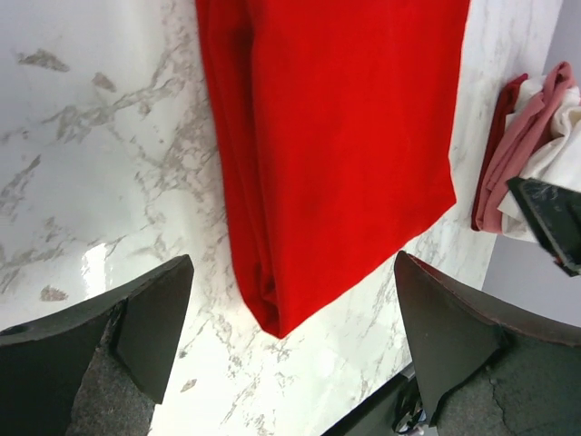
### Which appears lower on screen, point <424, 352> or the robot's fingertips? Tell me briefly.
In the photo, point <424, 352> appears lower than the robot's fingertips.

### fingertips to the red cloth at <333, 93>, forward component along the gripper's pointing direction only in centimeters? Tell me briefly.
Around 8.3cm forward.

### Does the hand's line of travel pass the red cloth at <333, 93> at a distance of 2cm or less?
no

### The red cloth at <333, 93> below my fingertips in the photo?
No.

